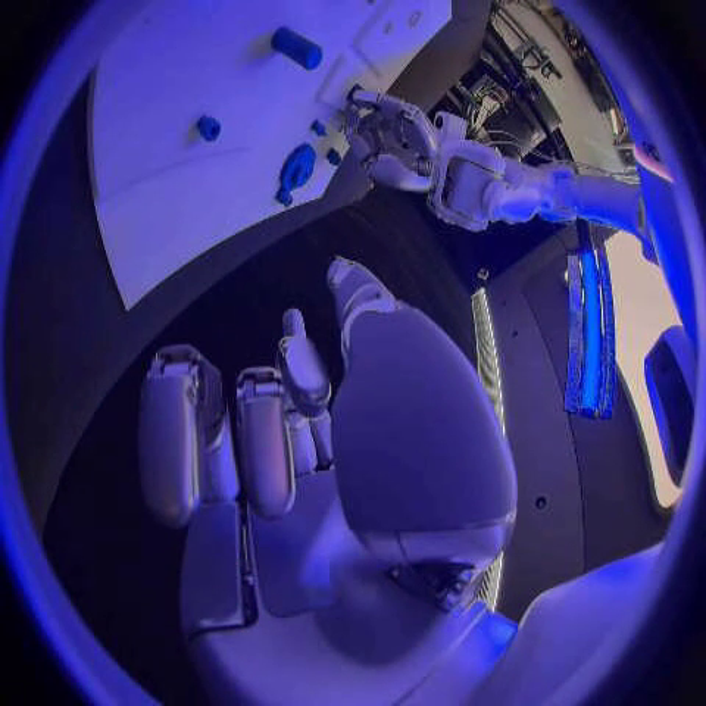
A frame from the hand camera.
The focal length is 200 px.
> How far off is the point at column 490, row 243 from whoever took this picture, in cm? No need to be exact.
That's 213 centimeters.
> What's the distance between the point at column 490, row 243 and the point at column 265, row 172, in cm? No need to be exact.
It's about 300 centimeters.
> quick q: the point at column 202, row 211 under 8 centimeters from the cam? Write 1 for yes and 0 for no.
0
